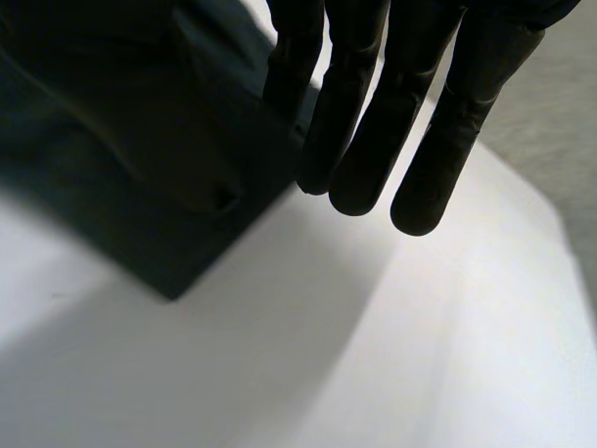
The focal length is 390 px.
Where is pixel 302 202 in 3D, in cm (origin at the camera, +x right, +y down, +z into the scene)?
(0.2, -1.1, 20.2)

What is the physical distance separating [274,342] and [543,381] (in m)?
0.177

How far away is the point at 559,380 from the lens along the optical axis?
0.757 ft

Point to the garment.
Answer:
(87, 189)

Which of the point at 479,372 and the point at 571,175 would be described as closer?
the point at 479,372

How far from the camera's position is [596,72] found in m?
0.480

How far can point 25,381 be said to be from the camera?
3.78 inches

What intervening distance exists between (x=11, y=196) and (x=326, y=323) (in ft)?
0.395

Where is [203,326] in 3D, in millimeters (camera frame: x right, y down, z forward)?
(-32, 35, 130)

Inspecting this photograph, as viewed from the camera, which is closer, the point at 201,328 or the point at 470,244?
the point at 201,328

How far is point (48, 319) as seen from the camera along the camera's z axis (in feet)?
0.352

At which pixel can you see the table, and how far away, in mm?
(361, 384), 148 mm

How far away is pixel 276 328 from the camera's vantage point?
0.145 metres

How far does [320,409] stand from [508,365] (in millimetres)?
135

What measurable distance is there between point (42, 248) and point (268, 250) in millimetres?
84

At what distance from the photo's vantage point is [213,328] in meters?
0.132

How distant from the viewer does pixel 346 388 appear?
14.3 centimetres

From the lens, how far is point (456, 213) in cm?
30.7
